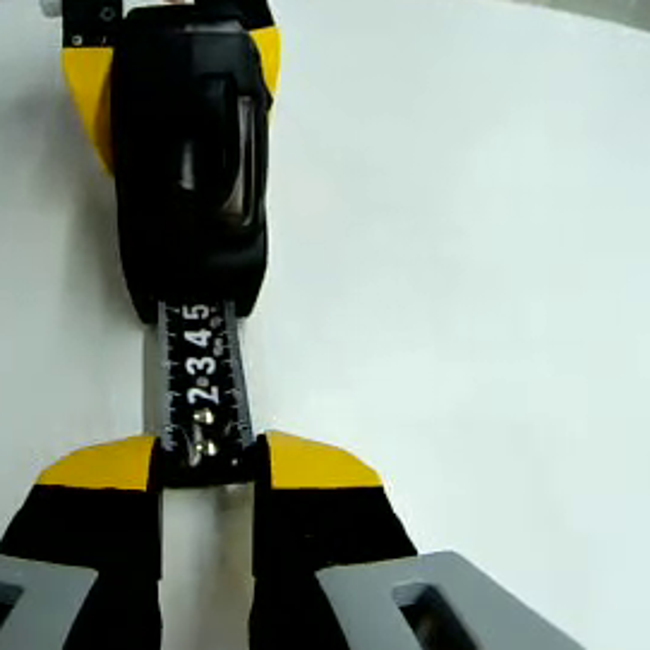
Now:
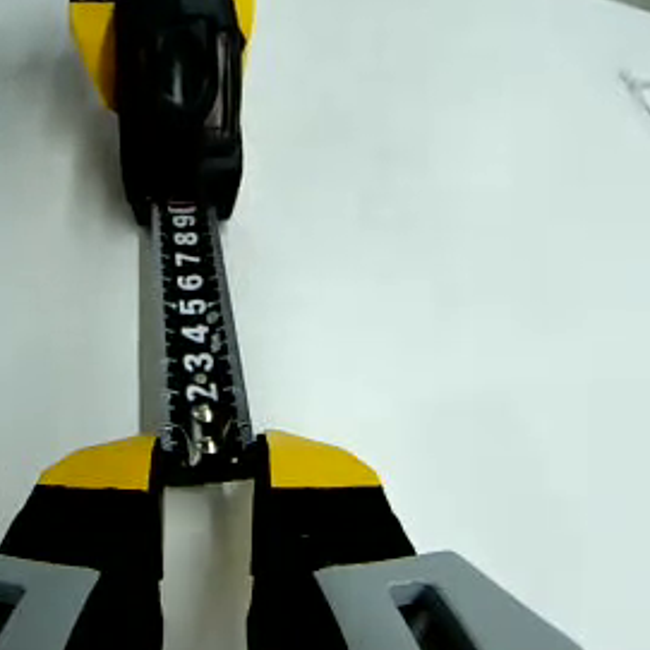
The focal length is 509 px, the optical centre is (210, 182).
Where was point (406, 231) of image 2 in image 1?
[445, 311]
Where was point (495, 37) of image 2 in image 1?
[528, 73]
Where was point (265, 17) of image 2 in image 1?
[285, 53]
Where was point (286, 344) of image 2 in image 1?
hidden
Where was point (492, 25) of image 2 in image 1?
[525, 60]
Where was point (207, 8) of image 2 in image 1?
[225, 64]
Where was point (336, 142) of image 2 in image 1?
[367, 203]
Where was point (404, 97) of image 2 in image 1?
[438, 146]
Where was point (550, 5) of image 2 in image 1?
[580, 37]
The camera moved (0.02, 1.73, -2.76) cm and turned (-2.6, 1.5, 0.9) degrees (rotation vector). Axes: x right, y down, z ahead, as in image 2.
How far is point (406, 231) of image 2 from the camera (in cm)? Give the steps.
In image 1: (445, 311)
Lens distortion: too large to triangulate
Depth ≈ 19.4 cm
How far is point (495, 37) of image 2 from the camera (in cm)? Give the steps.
In image 1: (528, 73)
Lens distortion: too large to triangulate
Depth ≈ 35.9 cm
